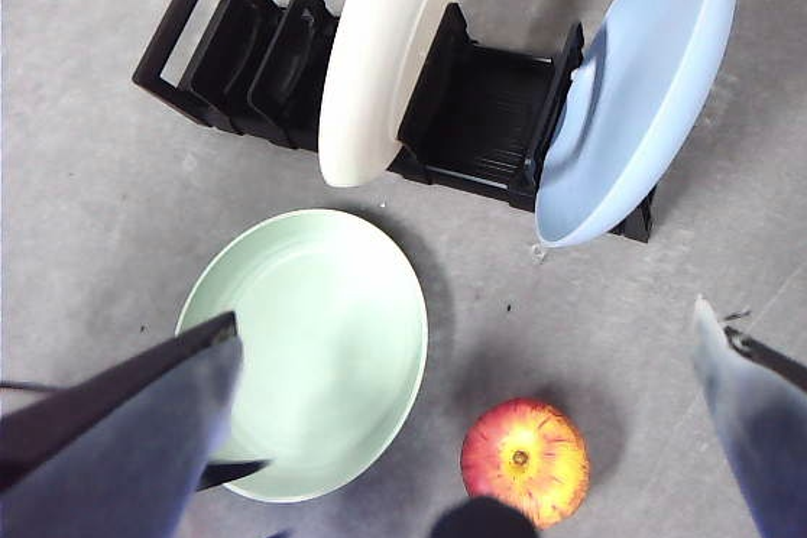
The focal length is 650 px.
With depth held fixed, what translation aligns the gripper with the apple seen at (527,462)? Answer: 1.1 inches right, 7.4 inches down
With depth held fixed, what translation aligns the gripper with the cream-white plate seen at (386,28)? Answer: 1.7 inches left, 1.4 inches up
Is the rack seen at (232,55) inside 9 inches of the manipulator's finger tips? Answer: no
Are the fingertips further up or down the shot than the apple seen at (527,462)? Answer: up
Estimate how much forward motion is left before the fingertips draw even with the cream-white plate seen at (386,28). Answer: 9.0 inches
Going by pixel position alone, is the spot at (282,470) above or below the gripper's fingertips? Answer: below
